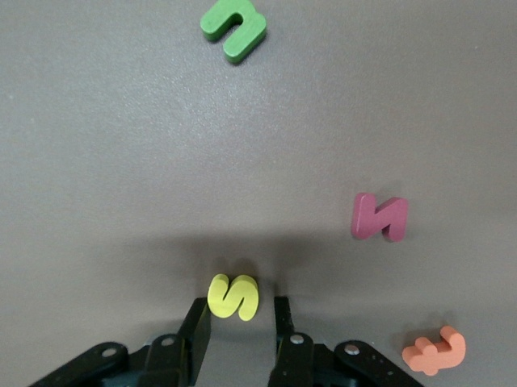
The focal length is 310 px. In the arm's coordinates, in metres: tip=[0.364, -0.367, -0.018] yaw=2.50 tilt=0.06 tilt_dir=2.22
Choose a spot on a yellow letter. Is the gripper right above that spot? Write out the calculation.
Yellow letter: at (223, 304)
Where the gripper would land: (241, 315)
Gap right in the image ≈ -0.009 m
Gap up in the image ≈ 0.013 m
Image right, in the arm's axes = (cos(yaw), sin(yaw)) = (cos(2.50), sin(2.50)) = (-0.801, 0.598)
Image up, in the arm's axes = (-sin(yaw), cos(yaw)) = (-0.598, -0.801)
Move = gap right * image right + gap up * image up = -0.009 * (-0.801, 0.598) + 0.013 * (-0.598, -0.801) = (-0.001, -0.016) m
New position = tip + move = (0.364, -0.367) + (-0.001, -0.016) = (0.363, -0.383) m
Length of the move = sqrt((-0.001)^2 + (-0.016)^2) = 0.016 m
Lined up (within 0.02 m)? 0.016 < 0.02, so yes
